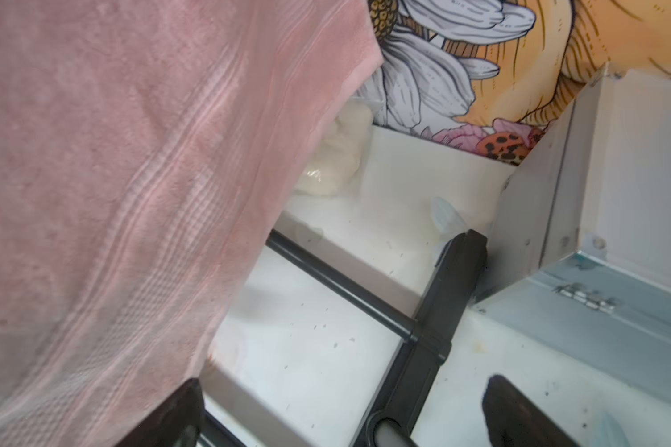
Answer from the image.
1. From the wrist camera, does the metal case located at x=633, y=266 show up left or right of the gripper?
right
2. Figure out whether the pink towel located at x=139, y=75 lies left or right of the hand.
left
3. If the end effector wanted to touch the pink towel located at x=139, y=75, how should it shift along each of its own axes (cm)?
7.9 to the left, 8.2 up, 6.2 forward
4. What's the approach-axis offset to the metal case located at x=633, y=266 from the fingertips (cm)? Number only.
7.6
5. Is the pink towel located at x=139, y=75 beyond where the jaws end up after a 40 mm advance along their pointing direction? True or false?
true
